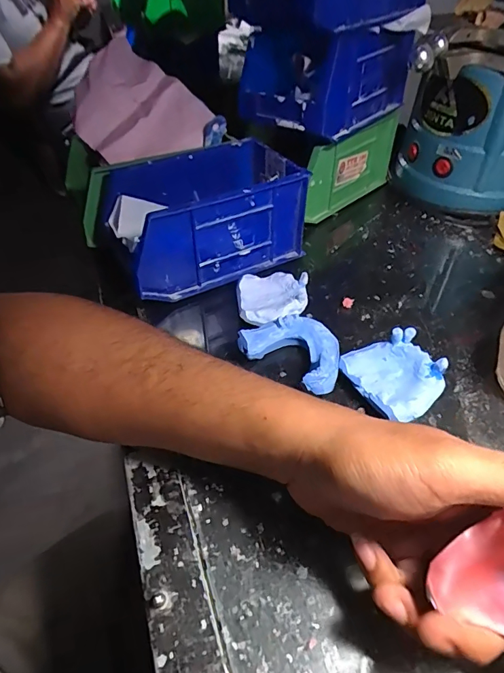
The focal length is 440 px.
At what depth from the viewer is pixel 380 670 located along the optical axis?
0.205 m

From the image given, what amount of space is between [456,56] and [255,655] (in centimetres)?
48.5

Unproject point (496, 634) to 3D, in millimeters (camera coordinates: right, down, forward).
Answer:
(98, 120, 176)

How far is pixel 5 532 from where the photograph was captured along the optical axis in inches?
41.01

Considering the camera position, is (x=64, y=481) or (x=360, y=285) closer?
(x=360, y=285)

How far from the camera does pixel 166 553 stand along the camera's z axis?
243 millimetres

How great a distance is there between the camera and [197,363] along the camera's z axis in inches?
9.54

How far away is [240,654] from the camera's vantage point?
0.689 ft

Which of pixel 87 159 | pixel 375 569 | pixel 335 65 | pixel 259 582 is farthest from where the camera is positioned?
pixel 87 159

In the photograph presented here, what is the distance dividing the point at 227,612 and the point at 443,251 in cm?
38.3

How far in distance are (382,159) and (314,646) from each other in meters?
0.484

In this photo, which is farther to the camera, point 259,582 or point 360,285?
point 360,285

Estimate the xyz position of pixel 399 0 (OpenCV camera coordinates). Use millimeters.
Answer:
(129, -296, 385)

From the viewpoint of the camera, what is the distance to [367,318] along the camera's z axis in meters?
0.377

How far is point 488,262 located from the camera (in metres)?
0.433

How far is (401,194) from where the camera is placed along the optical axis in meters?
0.526

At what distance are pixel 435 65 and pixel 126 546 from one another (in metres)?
0.591

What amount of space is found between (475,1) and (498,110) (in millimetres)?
130

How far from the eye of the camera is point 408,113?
0.493 m

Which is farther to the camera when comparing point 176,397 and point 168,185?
point 168,185

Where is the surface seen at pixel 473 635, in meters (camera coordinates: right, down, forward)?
(0.087, 0.118, 0.172)

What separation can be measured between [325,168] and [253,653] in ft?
1.342

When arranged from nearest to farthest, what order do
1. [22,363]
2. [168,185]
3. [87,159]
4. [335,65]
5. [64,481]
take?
[22,363] < [335,65] < [168,185] < [87,159] < [64,481]
